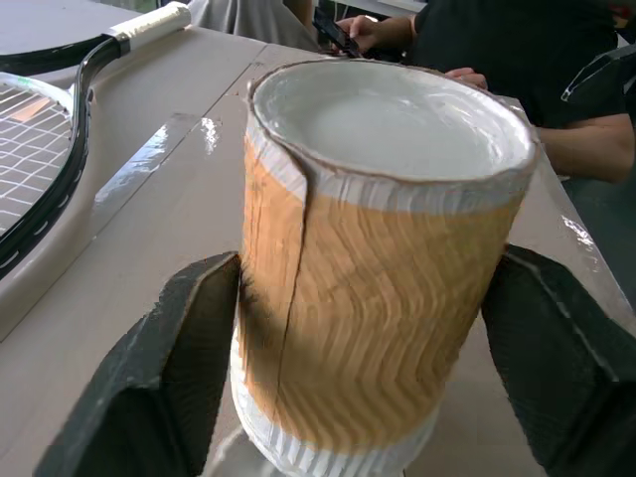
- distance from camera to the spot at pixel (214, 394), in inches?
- approximately 3.0 inches
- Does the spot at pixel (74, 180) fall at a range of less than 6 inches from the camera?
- no
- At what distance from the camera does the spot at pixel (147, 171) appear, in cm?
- approximately 30.5 centimetres
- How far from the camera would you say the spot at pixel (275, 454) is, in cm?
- approximately 9.5 centimetres
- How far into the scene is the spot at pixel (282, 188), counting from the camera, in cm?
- approximately 6.7 centimetres
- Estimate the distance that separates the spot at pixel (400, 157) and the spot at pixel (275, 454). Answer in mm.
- approximately 76 millimetres
